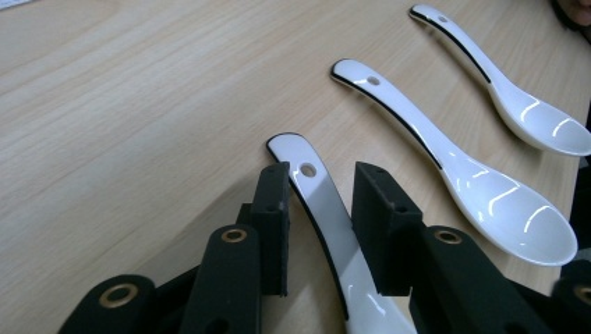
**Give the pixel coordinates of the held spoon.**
(328, 230)

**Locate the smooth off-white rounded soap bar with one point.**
I can't find the smooth off-white rounded soap bar in this picture.

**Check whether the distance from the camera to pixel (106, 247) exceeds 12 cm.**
no

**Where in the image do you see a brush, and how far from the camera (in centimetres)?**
I can't tell, because I don't see any brush.

